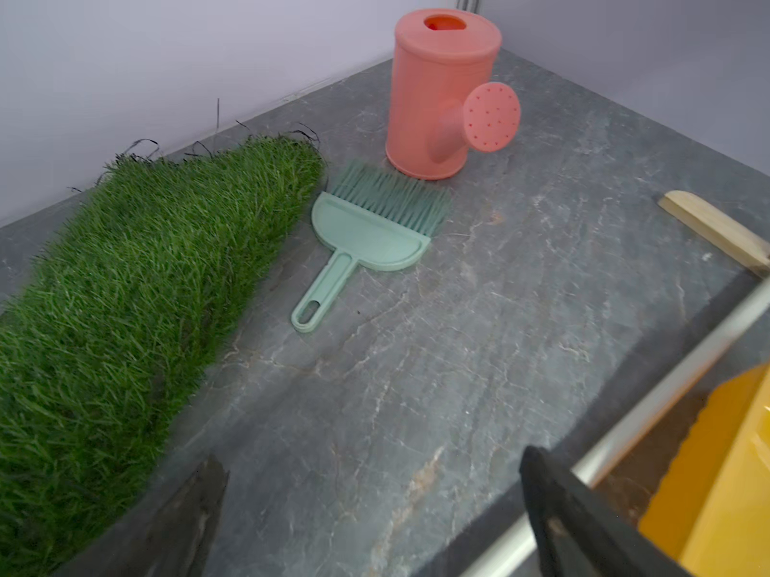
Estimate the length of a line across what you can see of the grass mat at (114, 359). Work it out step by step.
Actual size ~ 13.7 cm
Edge pixels: (13, 299), (188, 402)
Size in the image = sqrt((188 - 13)**2 + (402 - 299)**2) = 203 px
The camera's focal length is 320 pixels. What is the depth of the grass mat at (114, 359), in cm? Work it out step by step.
Depth = focal length * actual size / size in the image = 320 * 13.7 / 203 = 21.6 cm
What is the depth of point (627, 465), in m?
0.216
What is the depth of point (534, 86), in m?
0.474
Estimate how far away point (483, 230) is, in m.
0.325
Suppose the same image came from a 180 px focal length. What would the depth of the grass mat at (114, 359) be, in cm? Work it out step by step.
Depth = focal length * actual size / size in the image = 180 * 13.7 / 203 = 12.1 cm
